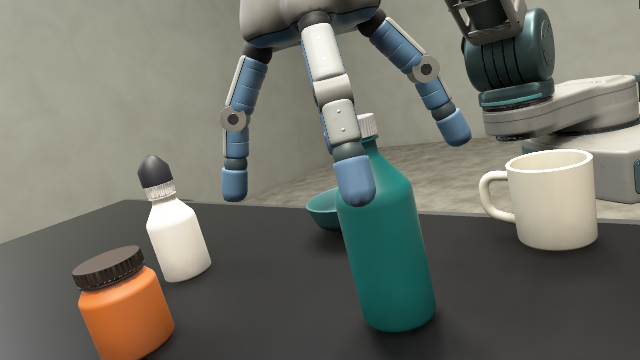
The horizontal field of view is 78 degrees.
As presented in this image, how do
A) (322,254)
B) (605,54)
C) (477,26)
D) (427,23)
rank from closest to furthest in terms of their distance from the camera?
(322,254) < (477,26) < (605,54) < (427,23)

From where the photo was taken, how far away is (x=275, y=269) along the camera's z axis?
51.5 centimetres

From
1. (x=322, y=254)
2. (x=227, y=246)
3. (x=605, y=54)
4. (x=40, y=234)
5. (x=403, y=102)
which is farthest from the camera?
(x=403, y=102)

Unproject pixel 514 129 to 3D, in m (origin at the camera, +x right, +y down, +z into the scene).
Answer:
(0.308, -0.080, 0.623)

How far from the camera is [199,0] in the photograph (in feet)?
14.59

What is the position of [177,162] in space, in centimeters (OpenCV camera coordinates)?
(-153.5, -18.9, 423.2)

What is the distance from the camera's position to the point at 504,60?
23.63 inches

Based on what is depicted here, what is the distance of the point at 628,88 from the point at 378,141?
5488 mm

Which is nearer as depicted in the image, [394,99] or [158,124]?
[158,124]

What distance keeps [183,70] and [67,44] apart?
1.09 metres

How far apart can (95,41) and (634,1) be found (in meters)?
5.01

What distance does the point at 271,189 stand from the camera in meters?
5.11

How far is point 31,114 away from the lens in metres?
3.34

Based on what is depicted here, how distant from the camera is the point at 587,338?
27.2cm

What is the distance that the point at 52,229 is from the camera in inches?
48.75

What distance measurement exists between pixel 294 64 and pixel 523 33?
5.09 m

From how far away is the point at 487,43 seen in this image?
608 mm

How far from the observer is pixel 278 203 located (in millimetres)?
4316

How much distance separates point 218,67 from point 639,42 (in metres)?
4.28

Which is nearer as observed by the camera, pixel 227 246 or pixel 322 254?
pixel 322 254

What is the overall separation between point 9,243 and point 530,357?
4.669 ft

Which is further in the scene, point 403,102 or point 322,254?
point 403,102

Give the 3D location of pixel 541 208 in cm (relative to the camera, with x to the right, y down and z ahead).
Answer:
(21.3, 2.7, 37.8)
